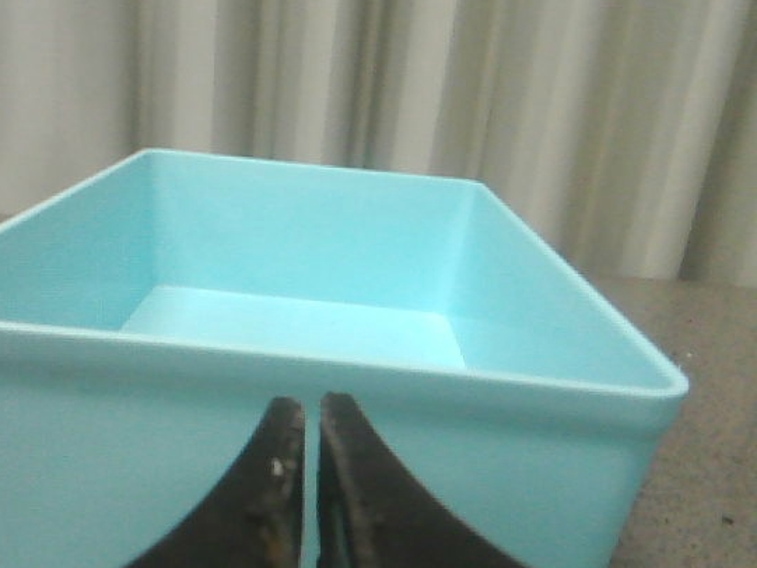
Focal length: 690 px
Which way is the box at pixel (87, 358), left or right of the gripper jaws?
left

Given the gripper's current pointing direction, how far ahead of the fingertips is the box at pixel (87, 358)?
0.079 m

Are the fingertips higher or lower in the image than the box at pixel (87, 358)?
lower

